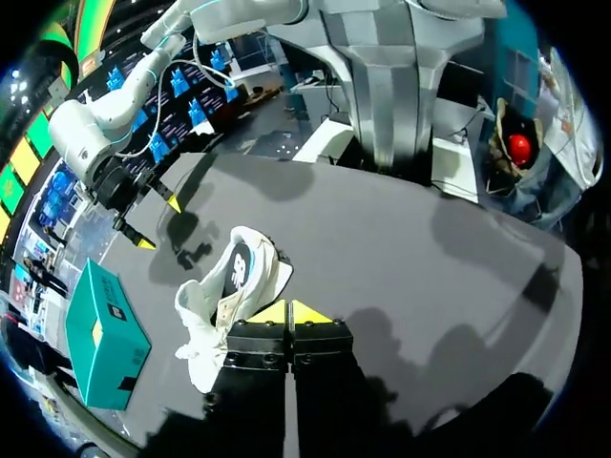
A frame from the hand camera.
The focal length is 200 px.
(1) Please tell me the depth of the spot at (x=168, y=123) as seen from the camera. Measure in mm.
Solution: 1712 mm
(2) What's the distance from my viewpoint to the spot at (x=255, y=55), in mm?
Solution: 3711 mm
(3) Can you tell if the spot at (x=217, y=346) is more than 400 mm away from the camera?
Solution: no
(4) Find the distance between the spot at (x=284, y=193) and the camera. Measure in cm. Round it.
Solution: 48 cm
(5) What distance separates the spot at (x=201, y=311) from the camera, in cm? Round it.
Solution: 25 cm
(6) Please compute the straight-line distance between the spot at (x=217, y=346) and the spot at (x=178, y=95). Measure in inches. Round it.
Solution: 97 in
